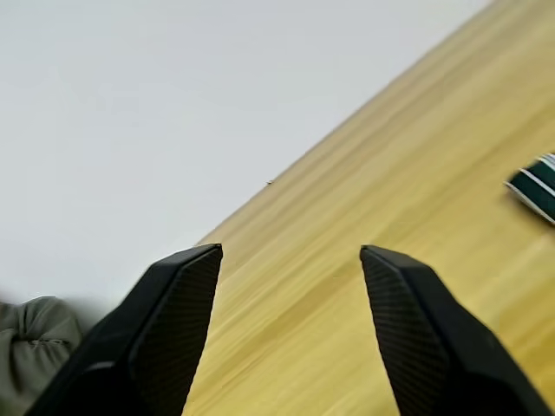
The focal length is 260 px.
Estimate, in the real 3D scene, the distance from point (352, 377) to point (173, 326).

0.195 metres.

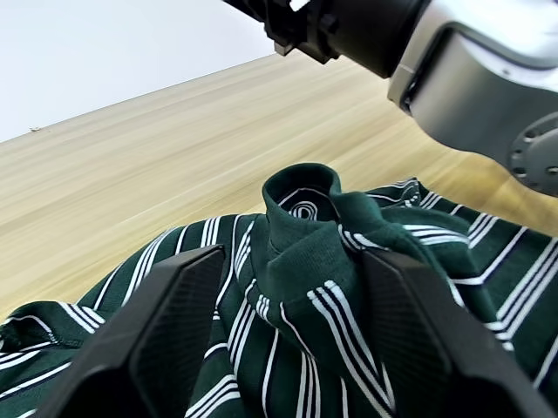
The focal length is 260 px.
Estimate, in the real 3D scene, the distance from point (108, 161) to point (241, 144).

0.189 metres.

